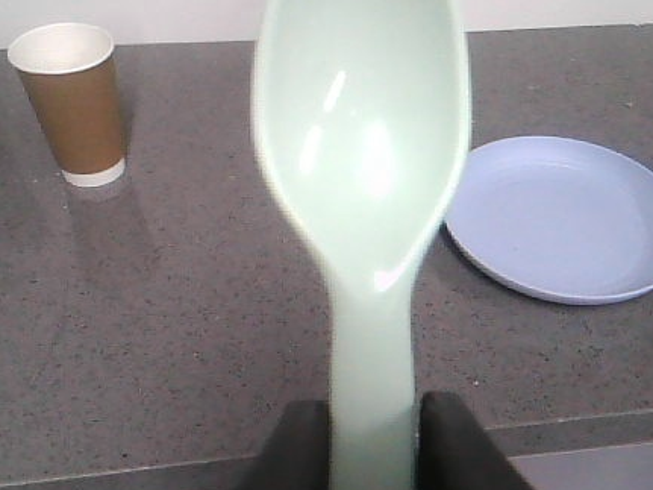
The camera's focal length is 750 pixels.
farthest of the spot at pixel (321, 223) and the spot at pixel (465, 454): the spot at pixel (321, 223)
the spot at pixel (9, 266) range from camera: 0.656 m
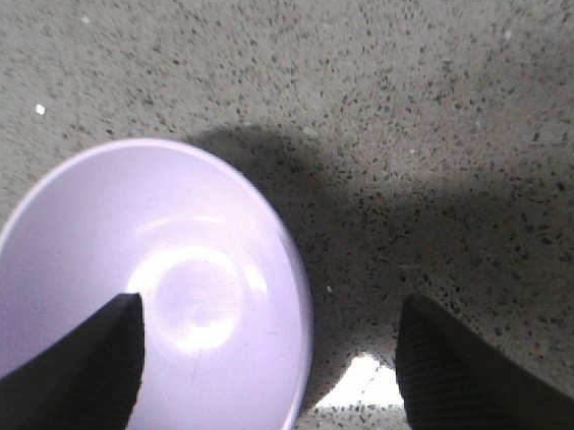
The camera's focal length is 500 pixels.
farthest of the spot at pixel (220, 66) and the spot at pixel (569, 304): the spot at pixel (220, 66)
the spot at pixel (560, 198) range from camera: 0.184 m
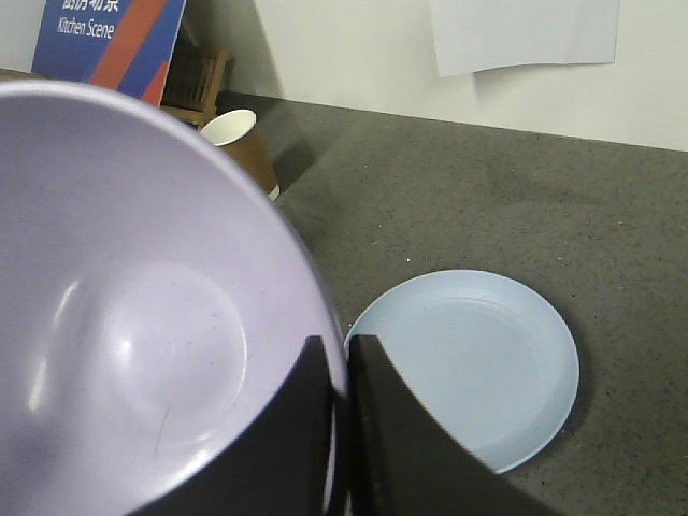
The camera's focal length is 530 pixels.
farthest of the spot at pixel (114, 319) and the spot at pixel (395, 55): the spot at pixel (395, 55)
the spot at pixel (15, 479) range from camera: 0.155 m
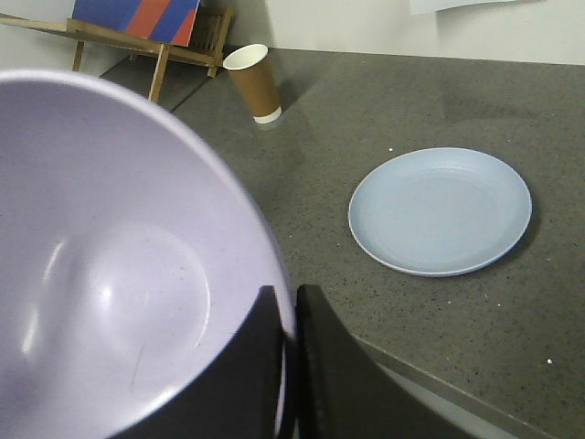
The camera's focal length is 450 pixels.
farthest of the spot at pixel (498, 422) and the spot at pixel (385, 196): the spot at pixel (385, 196)
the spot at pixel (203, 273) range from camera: 0.165 m
